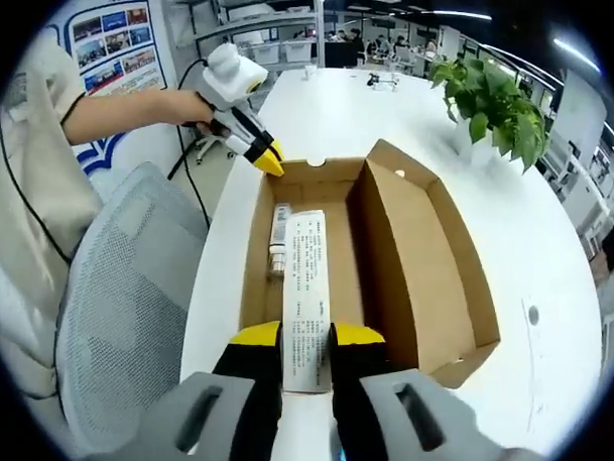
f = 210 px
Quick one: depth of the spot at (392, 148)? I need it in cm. Approximately 29.2 cm.
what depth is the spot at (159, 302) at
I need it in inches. Approximately 10.3 in.
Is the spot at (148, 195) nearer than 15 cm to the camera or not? nope
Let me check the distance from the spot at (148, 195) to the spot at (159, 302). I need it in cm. Around 16.7 cm, point to point.
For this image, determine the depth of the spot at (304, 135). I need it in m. I'd estimate 0.527 m.
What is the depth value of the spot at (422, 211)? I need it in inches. About 11.9 in from the camera.
